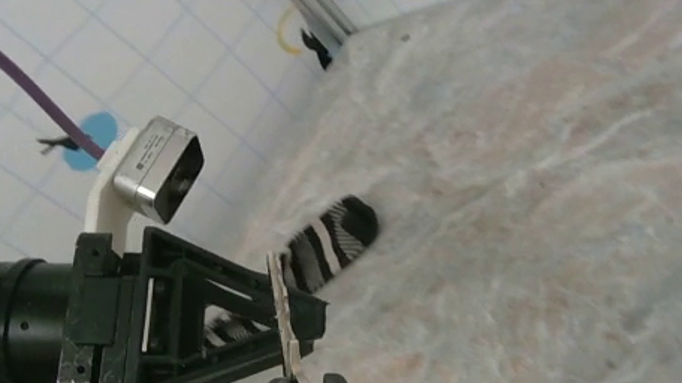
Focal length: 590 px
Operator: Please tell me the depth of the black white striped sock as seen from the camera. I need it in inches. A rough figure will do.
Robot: ~22 inches.
